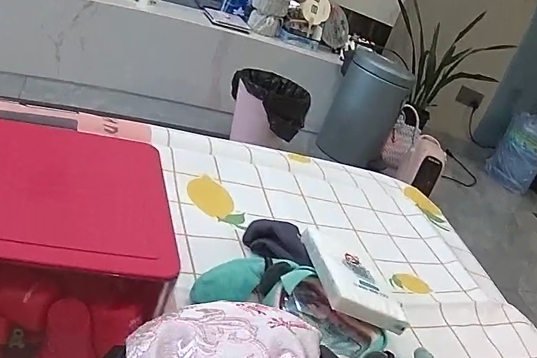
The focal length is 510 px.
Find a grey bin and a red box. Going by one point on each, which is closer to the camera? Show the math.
Grey bin: at (376, 87), depth ≈ 159.7 cm
Red box: at (42, 244), depth ≈ 19.4 cm
Depths: 19.4 < 159.7
Answer: red box
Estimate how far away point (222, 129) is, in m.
1.65
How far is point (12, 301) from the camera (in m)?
0.21
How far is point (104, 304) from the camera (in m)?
0.22
